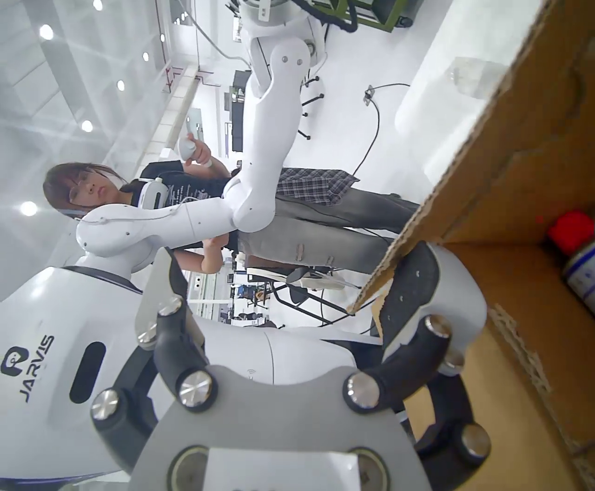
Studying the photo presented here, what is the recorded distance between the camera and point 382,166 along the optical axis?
1.414 meters

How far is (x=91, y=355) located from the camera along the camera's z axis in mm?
266

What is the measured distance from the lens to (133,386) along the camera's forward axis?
7.1cm

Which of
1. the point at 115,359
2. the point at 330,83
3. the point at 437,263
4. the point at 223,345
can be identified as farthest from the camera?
the point at 330,83

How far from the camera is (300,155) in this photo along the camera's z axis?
3202 mm

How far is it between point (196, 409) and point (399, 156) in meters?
1.485

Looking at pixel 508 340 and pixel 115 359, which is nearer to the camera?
pixel 508 340

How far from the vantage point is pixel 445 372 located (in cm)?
6.8

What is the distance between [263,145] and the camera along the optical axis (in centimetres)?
34.3

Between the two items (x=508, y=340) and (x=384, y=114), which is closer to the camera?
(x=508, y=340)

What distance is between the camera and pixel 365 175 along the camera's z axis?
5.276ft

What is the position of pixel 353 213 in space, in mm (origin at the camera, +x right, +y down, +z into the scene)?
(246, -98, 846)

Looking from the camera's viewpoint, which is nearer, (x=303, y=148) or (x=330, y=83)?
(x=330, y=83)

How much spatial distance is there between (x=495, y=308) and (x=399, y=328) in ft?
0.400

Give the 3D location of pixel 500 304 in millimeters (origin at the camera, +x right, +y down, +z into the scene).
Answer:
(148, 45, 144)

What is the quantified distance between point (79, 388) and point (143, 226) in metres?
0.270

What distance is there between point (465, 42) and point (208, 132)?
19.727 feet

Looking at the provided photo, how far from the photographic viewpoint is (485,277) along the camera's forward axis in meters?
0.160

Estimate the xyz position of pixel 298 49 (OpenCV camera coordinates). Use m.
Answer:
(0.012, -0.224, 0.252)

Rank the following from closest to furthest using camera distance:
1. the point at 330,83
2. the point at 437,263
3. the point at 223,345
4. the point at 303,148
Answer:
the point at 437,263
the point at 223,345
the point at 330,83
the point at 303,148

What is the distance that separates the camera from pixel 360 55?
1728 millimetres

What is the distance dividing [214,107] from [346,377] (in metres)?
6.397

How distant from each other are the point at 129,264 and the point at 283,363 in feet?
1.120
